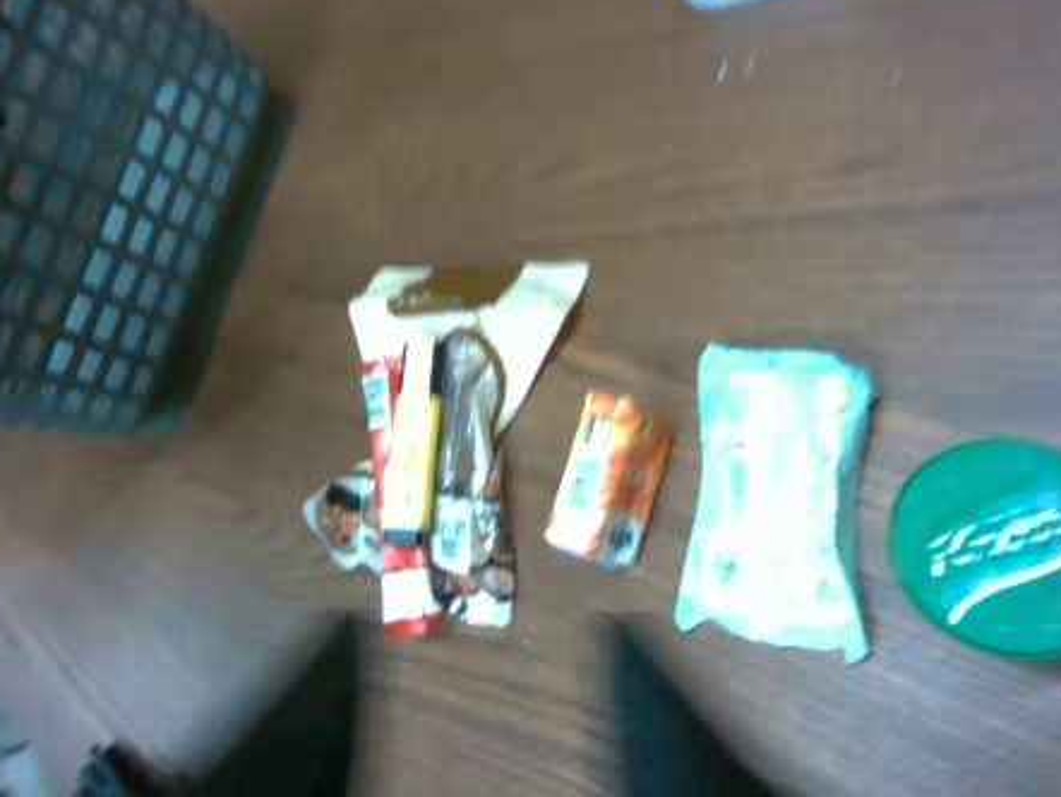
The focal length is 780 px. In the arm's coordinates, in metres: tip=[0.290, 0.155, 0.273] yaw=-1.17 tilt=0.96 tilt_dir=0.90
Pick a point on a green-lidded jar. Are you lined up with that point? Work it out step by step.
Green-lidded jar: pixel (1014, 536)
Going straight down, the gripper lands at: (888, 659)
Offset right in the picture ≈ 0.053 m
Offset up in the picture ≈ 0.034 m
Picture right, in the arm's axes = (cos(yaw), sin(yaw)) = (cos(-1.17), sin(-1.17)) = (0.390, -0.921)
Picture up, in the arm's axes = (-sin(yaw), cos(yaw)) = (0.921, 0.390)
Move = offset right * picture right + offset up * picture up = 0.053 * (0.390, -0.921) + 0.034 * (0.921, 0.390) = (0.052, -0.036) m
Target = tip + move = (0.290, 0.155) + (0.052, -0.036) = (0.342, 0.119) m
Distance to move = sqrt(0.052^2 + (-0.036)^2) = 0.063 m
Lined up (within 0.02 m)? 0.063 >= 0.02, so no
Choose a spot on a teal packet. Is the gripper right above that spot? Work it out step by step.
Teal packet: pixel (783, 399)
Going straight down, the gripper lands at: (888, 659)
Offset right in the picture ≈ -0.020 m
Offset up in the picture ≈ 0.106 m
Picture right, in the arm's axes = (cos(yaw), sin(yaw)) = (cos(-1.17), sin(-1.17)) = (0.390, -0.921)
Picture up, in the arm's axes = (-sin(yaw), cos(yaw)) = (0.921, 0.390)
Move = offset right * picture right + offset up * picture up = -0.020 * (0.390, -0.921) + 0.106 * (0.921, 0.390) = (0.090, 0.060) m
Target = tip + move = (0.290, 0.155) + (0.090, 0.060) = (0.380, 0.215) m
Distance to move = sqrt(0.090^2 + 0.060^2) = 0.108 m
Lined up (within 0.02 m)? 0.108 >= 0.02, so no
